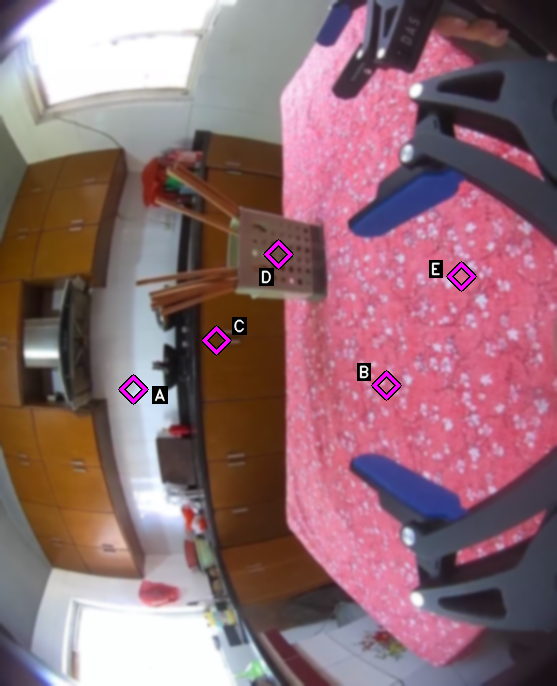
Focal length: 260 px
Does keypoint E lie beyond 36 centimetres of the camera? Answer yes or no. no
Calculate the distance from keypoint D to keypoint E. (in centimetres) 26.3
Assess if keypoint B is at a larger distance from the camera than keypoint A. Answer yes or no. no
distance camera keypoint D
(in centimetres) 38.0
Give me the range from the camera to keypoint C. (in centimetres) 152.8
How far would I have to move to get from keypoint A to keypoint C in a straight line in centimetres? 92.4
